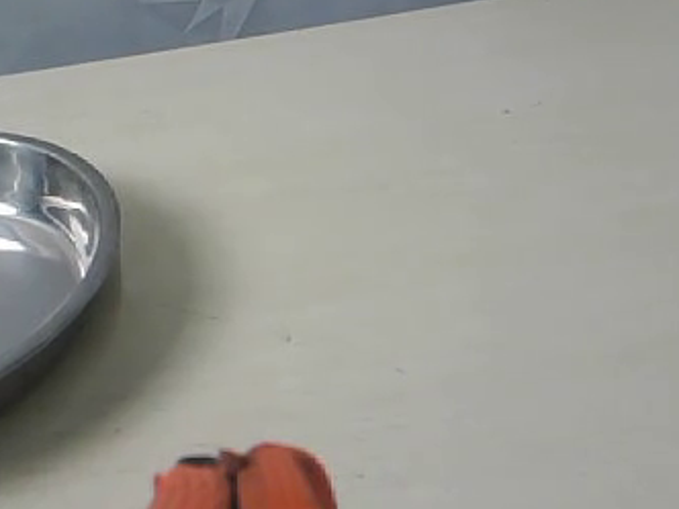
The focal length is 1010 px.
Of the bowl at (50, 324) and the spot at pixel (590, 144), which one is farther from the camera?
The spot at pixel (590, 144).
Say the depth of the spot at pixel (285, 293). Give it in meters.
Approximately 0.445 meters.
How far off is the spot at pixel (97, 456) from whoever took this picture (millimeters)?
Approximately 368 millimeters.
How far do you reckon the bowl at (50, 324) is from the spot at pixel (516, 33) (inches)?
Approximately 15.3 inches.
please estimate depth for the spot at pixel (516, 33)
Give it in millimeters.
Approximately 651 millimeters.
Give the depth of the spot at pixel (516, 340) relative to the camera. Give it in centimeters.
Approximately 41.0 centimeters.
